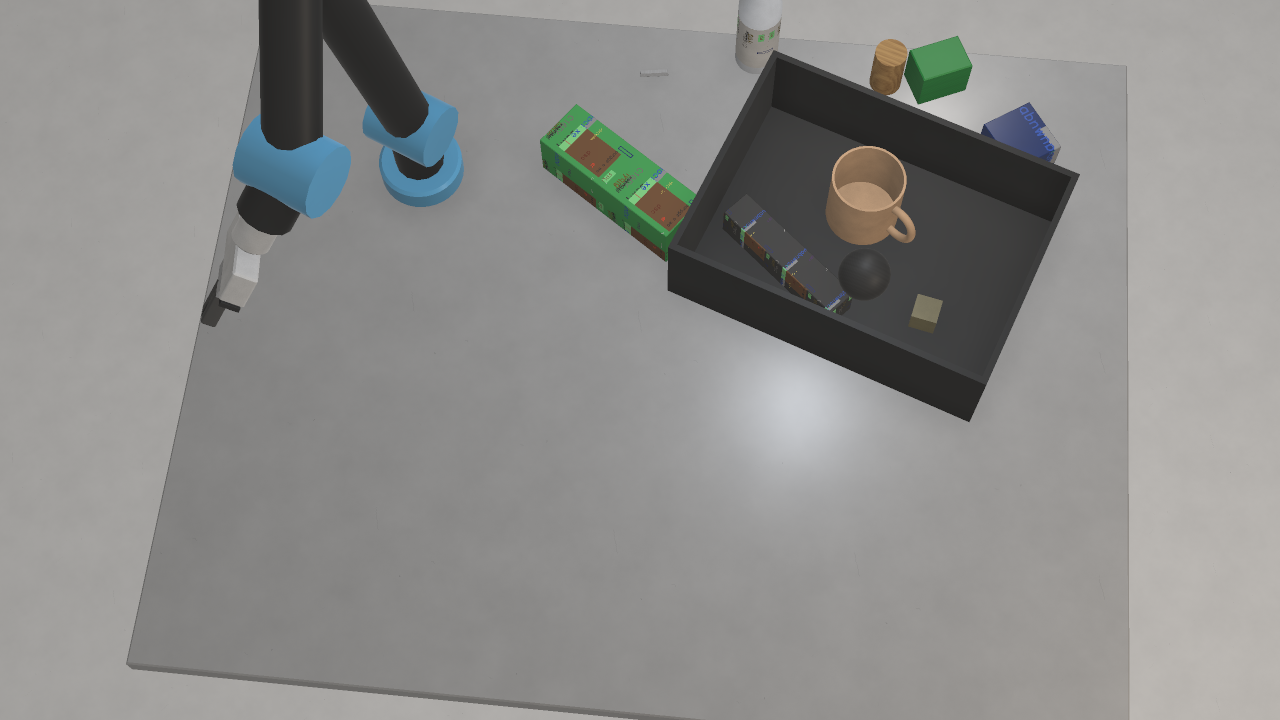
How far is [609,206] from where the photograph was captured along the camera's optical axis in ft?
7.231

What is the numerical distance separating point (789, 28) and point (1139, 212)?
677 millimetres

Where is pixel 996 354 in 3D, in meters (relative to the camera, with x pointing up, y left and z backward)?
(0.006, -0.407, -2.031)

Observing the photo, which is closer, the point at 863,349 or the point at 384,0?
the point at 863,349

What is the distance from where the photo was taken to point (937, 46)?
2.258m

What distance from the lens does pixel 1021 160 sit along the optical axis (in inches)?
84.08

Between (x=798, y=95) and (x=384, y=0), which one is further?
(x=384, y=0)

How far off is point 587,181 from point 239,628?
0.676 m

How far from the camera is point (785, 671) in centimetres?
201.4

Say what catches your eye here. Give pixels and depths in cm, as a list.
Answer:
- mug (868, 197): 223.7 cm

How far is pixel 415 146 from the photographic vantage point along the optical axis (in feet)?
6.936

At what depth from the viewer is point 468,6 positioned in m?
3.136

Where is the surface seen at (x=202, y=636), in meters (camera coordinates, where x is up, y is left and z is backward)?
(-0.316, 0.500, -2.036)

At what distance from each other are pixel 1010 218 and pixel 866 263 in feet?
0.815

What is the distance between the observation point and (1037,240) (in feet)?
7.269

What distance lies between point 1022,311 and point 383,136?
31.68 inches

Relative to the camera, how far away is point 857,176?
223.2 cm

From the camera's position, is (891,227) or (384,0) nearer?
(891,227)
